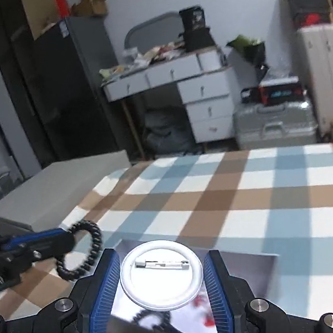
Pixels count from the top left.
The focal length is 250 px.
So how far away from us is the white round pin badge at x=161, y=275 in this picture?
4.7 in.
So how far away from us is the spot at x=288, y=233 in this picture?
11.6 in.
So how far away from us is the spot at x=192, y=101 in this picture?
67.2 in.
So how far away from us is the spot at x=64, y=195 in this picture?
22.1 in.
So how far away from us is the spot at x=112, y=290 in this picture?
3.8 in.
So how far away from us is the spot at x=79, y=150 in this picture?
93.0 in.
